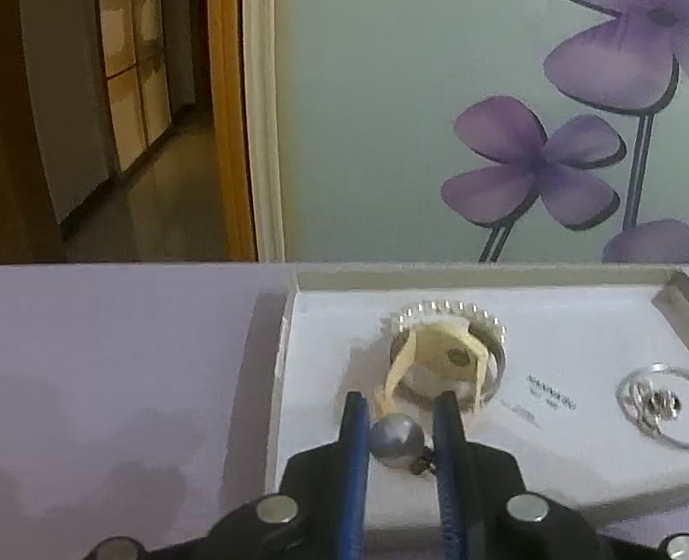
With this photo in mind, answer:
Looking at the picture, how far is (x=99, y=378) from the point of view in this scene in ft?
1.002

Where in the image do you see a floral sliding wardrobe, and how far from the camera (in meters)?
[575, 23], 0.587 meters

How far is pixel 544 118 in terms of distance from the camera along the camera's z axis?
2.178 ft

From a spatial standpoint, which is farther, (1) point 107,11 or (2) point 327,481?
(1) point 107,11

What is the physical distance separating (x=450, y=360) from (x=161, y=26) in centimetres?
337.6

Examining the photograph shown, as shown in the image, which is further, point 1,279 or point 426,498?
point 1,279

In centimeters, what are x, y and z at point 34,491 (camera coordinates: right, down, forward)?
(-16.9, 11.1, 23.0)

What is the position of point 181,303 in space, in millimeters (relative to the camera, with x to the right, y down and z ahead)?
(-120, 17, 372)

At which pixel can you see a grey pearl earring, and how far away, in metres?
(397, 439), 0.120 metres

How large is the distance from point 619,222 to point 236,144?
58.8 cm

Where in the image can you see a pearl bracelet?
(447,311)

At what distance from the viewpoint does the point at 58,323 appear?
35.1 cm

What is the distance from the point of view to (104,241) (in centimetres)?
207.6

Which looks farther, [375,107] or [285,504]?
[375,107]

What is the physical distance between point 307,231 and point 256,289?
15.56 inches

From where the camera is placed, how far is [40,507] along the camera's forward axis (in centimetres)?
22.2

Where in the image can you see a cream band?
(430,361)

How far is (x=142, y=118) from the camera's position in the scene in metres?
2.766

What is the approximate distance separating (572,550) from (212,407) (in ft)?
0.819

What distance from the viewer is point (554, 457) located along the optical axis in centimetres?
24.7

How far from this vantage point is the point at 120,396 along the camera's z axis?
11.51 inches
